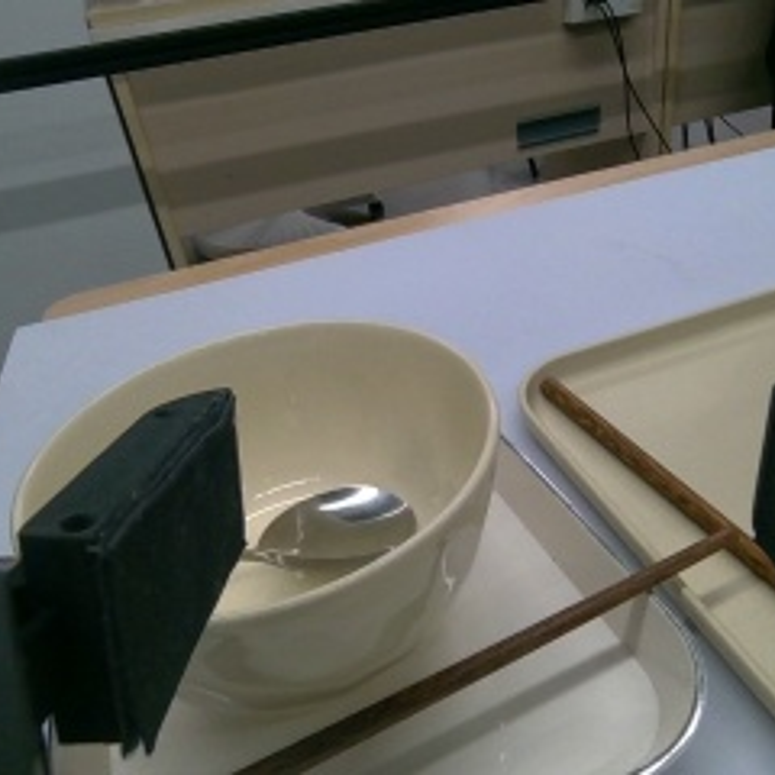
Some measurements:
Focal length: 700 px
1. To tow the chopstick at pixel <579, 414> closer to the centre of the photo, which side of it should the rope be tied to, right or left? Return JSON.
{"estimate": "left"}
2. In a photo editor, should I drag the spoon at pixel <343, 524> left or right to bring it horizontally closer to the chopstick at pixel <579, 414>? Return JSON.
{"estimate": "right"}
